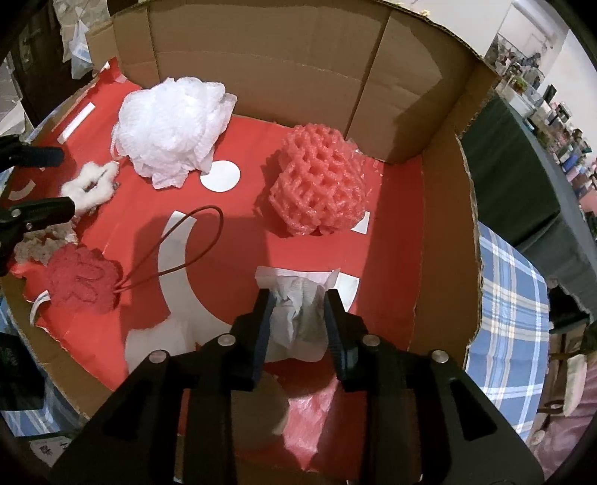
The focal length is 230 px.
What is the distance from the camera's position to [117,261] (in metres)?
0.127

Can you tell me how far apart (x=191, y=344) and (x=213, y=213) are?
0.294 feet

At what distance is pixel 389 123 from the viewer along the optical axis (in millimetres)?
161

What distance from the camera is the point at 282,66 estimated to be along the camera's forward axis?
0.147 m

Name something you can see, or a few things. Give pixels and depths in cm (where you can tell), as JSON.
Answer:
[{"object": "crumpled white tissue wad", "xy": [299, 314], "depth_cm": 11.3}, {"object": "red foam net", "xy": [321, 182]}]

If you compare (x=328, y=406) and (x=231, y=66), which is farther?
(x=231, y=66)

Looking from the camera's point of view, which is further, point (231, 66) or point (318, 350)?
point (231, 66)

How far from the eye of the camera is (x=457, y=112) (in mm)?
118

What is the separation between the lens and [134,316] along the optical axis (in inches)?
4.51

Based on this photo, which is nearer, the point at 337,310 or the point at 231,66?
the point at 337,310

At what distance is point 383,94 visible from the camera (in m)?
0.142

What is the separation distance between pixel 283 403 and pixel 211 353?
6.6cm

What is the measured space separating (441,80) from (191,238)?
0.210 m

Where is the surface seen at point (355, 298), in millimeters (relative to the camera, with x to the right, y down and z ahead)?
(38, 39, 143)

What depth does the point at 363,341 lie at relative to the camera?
0.246 feet

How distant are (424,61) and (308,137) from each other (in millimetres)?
105

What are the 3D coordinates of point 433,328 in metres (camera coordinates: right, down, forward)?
(0.066, 0.044, 0.091)

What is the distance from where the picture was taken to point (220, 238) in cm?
14.8
